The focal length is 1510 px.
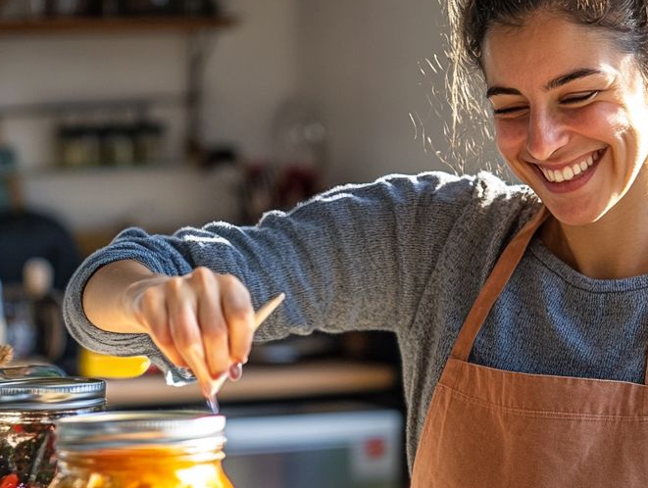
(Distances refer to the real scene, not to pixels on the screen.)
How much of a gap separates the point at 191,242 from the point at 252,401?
2583 millimetres

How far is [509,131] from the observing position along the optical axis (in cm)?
155

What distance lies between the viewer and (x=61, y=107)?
16.6 ft

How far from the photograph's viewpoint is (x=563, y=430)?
153cm

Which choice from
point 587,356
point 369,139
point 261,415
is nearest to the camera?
point 587,356

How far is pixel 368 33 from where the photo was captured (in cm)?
476

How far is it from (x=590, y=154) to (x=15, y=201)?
3.60m

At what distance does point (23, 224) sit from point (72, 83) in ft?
1.75

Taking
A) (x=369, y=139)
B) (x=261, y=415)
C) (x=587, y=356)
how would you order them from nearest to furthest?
(x=587, y=356), (x=261, y=415), (x=369, y=139)

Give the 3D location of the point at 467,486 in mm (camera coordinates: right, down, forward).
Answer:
(152, 257, 1586)

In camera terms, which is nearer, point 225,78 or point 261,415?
point 261,415

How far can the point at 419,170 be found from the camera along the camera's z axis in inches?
170

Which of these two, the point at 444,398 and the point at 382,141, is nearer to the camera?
the point at 444,398

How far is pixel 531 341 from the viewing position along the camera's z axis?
5.46 ft

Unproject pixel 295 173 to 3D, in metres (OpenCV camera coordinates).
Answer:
(-0.09, -0.23, 4.99)

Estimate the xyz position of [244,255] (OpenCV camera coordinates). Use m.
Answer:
(-0.09, 0.01, 1.66)

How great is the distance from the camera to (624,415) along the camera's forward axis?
152 centimetres

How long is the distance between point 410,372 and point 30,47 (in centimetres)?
350

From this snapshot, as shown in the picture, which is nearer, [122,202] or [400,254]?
[400,254]

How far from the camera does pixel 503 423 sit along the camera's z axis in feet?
5.17

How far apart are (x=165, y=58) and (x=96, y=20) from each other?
0.36 m

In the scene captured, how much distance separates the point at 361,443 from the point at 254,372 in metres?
0.39

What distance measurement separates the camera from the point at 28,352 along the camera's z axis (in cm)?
383
